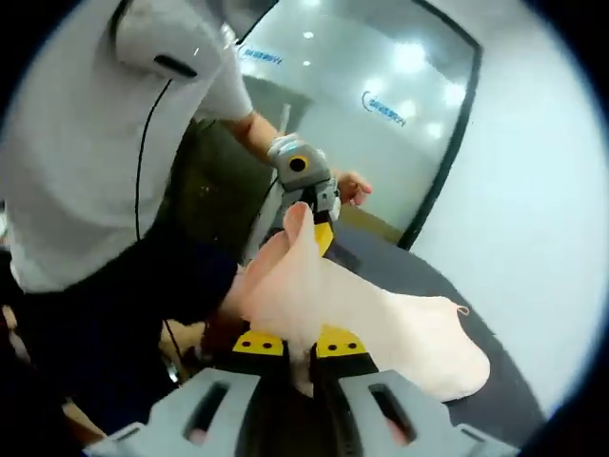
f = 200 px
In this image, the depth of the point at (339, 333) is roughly 88 millimetres.
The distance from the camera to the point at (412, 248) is 948 millimetres.
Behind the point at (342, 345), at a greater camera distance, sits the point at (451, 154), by 727 millimetres.
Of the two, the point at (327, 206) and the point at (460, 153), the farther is the point at (460, 153).
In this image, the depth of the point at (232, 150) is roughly 836 millimetres.
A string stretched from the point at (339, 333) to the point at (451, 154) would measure 1143 millimetres.
